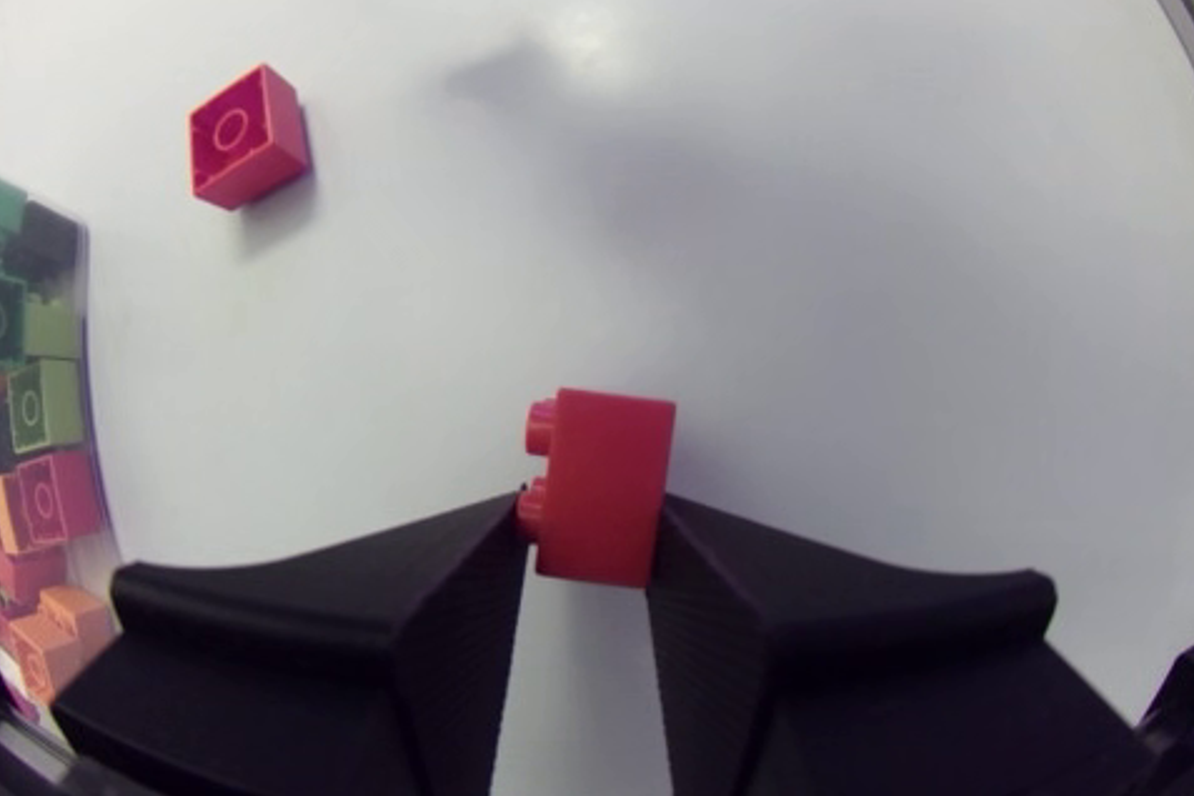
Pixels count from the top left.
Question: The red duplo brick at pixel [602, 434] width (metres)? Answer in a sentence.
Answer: The width of the red duplo brick at pixel [602, 434] is 0.020m.

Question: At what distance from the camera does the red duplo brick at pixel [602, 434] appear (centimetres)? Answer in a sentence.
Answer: Seen from the camera, the red duplo brick at pixel [602, 434] lies at a depth of 8.9cm.

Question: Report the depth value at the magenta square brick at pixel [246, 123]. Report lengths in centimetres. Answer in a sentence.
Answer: From where the picture was taken, the magenta square brick at pixel [246, 123] is about 13.3cm away.

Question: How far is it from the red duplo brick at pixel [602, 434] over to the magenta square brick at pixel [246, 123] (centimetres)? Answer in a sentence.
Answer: The direct distance between the red duplo brick at pixel [602, 434] and the magenta square brick at pixel [246, 123] works out to 13.4cm.

